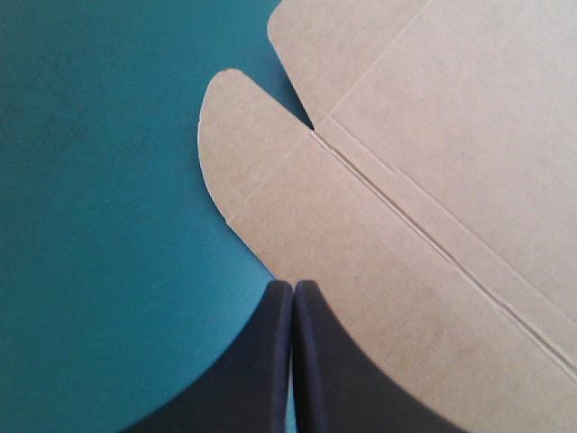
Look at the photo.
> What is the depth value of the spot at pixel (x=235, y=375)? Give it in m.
Its depth is about 0.075 m.
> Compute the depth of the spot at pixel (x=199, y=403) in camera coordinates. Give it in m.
It's about 0.066 m away.
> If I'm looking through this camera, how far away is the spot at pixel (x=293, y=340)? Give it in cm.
Close to 10.0 cm.
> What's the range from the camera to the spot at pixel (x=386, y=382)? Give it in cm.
I'd estimate 7.4 cm.
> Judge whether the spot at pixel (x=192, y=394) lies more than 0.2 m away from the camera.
no
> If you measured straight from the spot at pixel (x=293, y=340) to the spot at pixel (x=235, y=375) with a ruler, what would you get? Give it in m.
approx 0.027 m
